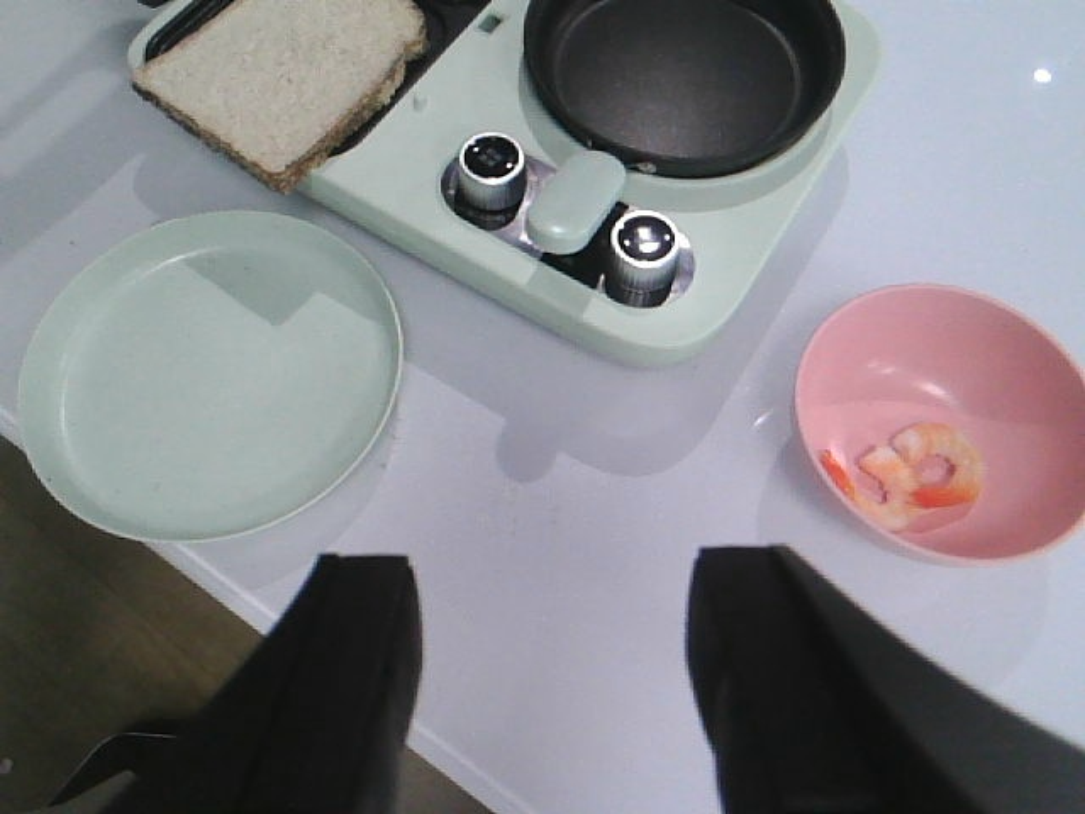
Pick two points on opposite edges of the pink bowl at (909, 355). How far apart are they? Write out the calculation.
Real size ~ 12.4 cm
Opposite edges: (940, 285), (940, 557)
Apparent size = 557 - 285 = 272 px
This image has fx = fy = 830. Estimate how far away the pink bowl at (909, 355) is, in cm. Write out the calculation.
Depth = focal length * real size / apparent size = 830 * 12.4 / 272 = 37.8 cm
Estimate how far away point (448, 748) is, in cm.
35.9
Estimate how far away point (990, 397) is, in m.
0.408
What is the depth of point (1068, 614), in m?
0.388
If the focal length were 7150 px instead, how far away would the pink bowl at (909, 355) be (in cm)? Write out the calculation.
Depth = focal length * real size / apparent size = 7150 * 12.4 / 272 = 326.0 cm
